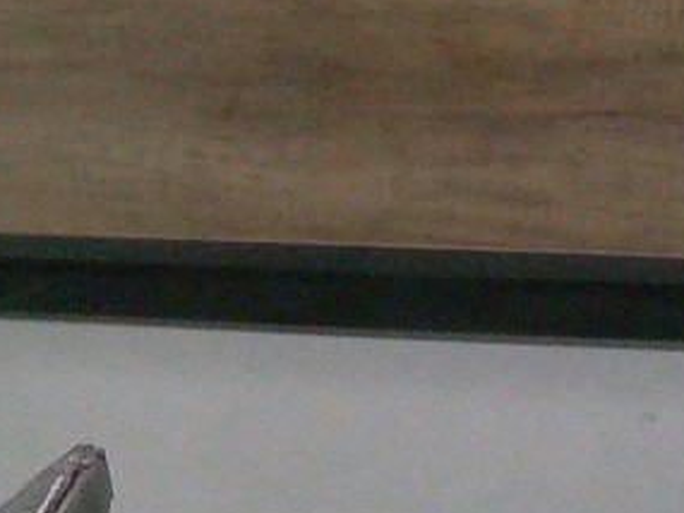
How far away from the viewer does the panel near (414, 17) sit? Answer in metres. 0.821 metres
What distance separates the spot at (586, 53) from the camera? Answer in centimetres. 81.4 centimetres
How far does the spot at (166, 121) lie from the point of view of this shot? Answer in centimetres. 90.8 centimetres
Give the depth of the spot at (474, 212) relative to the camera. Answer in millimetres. 907 millimetres
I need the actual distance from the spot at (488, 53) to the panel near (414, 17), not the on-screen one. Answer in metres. 0.072 metres
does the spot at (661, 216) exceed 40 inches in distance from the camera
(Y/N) N
